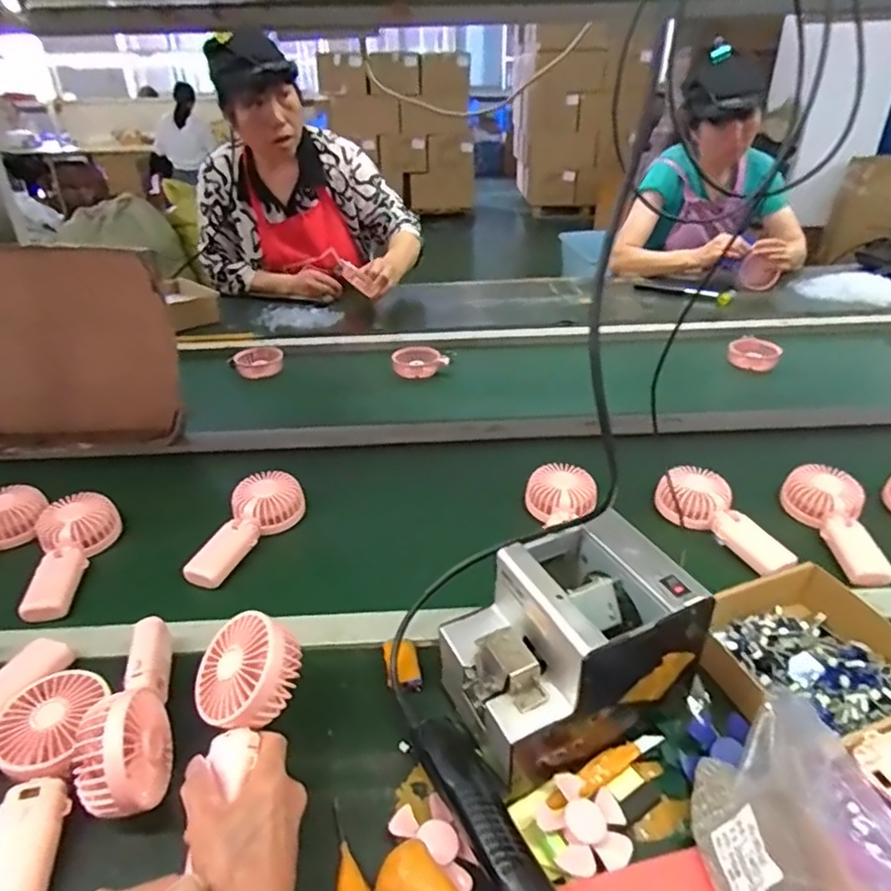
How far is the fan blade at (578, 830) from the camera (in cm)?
47.8
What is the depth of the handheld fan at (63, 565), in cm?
73.8
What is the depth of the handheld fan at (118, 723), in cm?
53.4
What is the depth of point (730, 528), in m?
0.744
